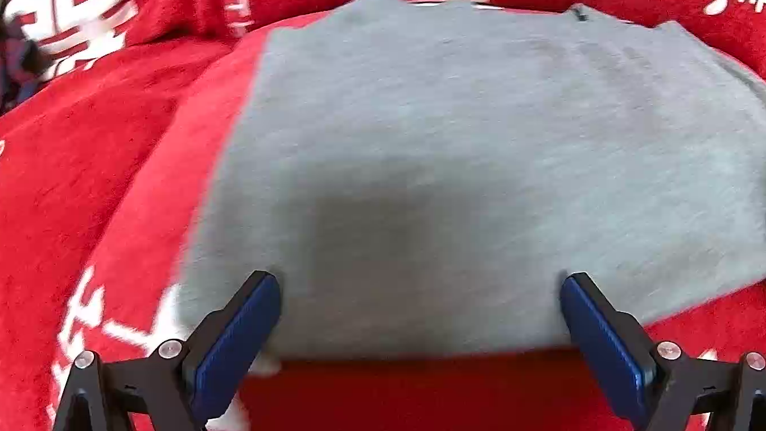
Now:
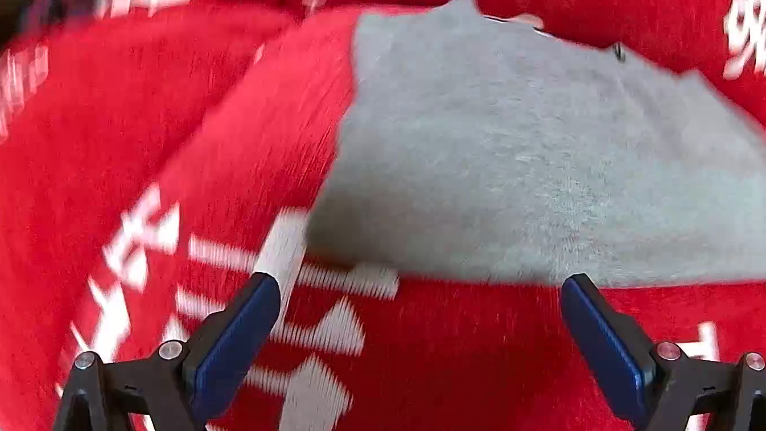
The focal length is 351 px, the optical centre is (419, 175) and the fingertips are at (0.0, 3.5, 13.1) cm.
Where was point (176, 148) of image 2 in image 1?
[109, 214]
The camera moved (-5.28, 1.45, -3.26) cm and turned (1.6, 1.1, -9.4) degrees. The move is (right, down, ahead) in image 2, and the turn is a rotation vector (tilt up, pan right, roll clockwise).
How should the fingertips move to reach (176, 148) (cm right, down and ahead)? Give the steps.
Match in image 1: (109, 214)
Lens distortion: too large to triangulate
Estimated depth ≈ 19.8 cm
Right of the camera ≈ -16.6 cm
Down from the camera ≈ -1.8 cm
Offset = (right, down, depth) − fingertips = (-16.6, -1.8, 19.8) − (0.0, 3.5, 13.1) = (-16.6, -5.3, 6.7) cm
Between the fingers? no
